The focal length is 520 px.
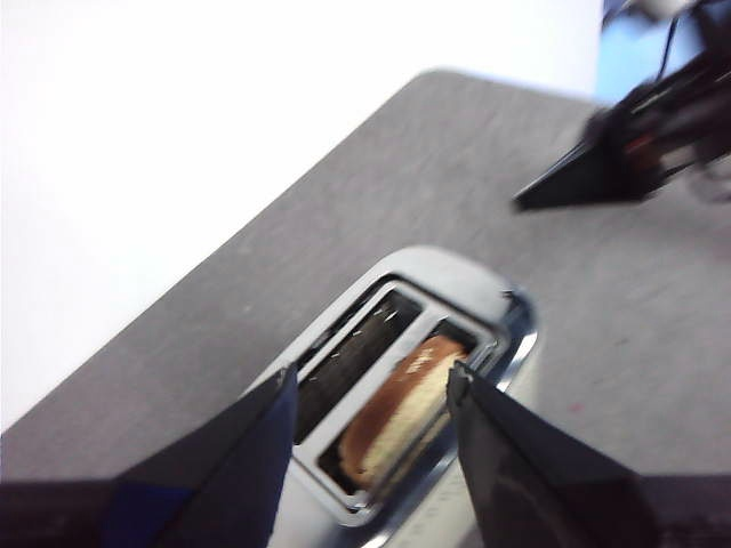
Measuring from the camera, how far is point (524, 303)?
1.274 feet

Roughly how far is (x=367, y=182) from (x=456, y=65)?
39.6 cm

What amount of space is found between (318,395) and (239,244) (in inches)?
16.84

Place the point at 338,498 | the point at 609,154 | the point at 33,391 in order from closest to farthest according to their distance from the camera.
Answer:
the point at 609,154, the point at 338,498, the point at 33,391

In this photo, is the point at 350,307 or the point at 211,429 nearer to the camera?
the point at 211,429

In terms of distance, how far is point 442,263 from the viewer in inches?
16.85

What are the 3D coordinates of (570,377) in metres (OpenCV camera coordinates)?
(0.201, 0.105, 0.532)

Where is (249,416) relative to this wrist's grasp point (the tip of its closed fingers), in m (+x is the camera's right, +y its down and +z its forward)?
(-0.024, 0.000, -0.033)

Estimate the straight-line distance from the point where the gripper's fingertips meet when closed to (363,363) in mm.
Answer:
275

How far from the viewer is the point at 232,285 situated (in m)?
0.712

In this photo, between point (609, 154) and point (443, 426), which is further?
point (443, 426)

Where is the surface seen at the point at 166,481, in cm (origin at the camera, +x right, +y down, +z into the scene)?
(-3.1, 3.1, 7.7)

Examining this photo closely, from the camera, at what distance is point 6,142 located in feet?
1.676

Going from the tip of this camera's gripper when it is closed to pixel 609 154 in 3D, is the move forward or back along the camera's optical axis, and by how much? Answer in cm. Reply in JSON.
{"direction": "forward", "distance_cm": 16.2}

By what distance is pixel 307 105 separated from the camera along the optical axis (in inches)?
30.97

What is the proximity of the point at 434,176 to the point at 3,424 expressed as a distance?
25.35 inches

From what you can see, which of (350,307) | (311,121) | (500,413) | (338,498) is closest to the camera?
(500,413)

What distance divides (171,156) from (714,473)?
0.668 m

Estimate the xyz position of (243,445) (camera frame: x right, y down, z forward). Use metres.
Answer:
(-0.023, 0.030, 0.091)

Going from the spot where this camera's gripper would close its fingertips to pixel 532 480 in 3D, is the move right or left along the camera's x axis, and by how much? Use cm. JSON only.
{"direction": "right", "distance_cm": 2.5}

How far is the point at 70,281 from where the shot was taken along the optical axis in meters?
0.619

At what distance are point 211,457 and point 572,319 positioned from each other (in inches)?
21.56

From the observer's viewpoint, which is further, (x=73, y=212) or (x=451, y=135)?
(x=451, y=135)

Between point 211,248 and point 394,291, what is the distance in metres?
0.430

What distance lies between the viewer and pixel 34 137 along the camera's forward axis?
1.736 feet

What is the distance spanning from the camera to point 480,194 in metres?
0.723

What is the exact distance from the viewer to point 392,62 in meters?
0.889
